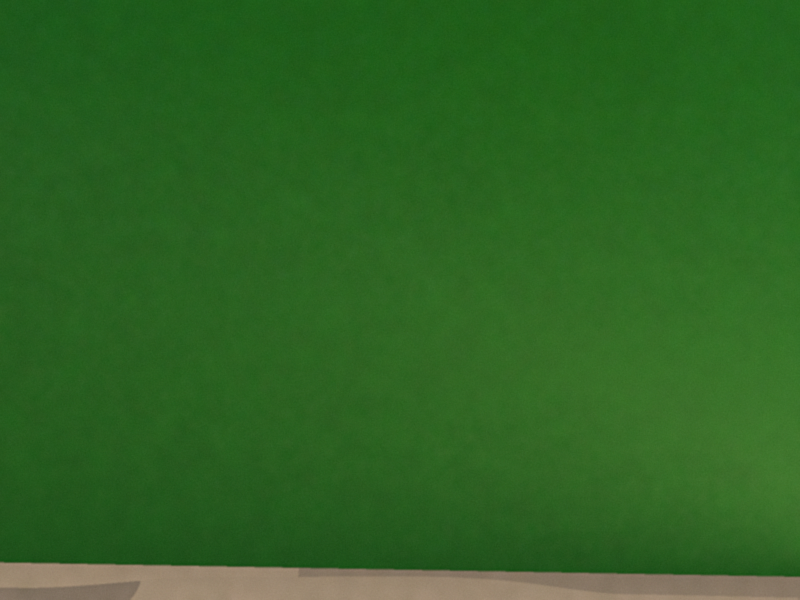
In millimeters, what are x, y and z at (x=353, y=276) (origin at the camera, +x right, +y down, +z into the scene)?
(-9, -5, 447)

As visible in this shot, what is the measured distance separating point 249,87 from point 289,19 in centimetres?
1.5

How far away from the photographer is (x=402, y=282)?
44.8 cm

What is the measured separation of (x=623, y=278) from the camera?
0.447 m

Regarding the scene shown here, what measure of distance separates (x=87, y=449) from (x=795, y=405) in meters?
0.141

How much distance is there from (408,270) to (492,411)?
0.110 feet

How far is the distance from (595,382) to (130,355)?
9.2 centimetres

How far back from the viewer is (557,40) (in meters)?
0.434

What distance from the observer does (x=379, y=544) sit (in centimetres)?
46.3

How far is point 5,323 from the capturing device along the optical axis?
0.451 metres

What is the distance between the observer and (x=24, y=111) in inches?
17.28

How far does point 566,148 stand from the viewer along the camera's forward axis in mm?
440

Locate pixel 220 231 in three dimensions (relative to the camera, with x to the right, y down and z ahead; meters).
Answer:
(-0.035, -0.013, 0.445)

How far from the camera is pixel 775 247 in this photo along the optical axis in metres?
0.445

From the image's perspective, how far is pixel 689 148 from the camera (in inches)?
17.31

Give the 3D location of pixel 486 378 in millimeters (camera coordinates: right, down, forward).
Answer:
(17, 16, 453)

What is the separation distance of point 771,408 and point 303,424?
93 mm

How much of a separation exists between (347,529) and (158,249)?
6.9cm
